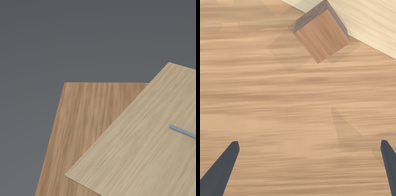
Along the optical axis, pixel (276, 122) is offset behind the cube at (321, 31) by 12 cm.
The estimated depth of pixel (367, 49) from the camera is 29 cm.
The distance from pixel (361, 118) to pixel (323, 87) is 7 cm.
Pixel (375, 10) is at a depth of 26 cm.
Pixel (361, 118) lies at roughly 34 cm from the camera.
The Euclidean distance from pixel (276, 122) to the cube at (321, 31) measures 16 cm.
